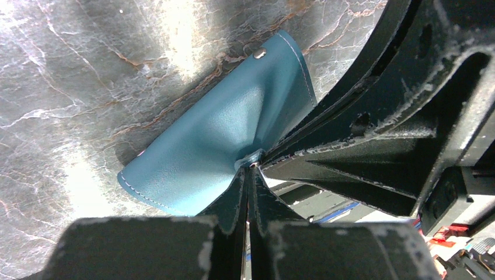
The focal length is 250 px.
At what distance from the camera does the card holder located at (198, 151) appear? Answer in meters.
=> 0.128 m.
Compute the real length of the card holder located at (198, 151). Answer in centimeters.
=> 10.4 cm.
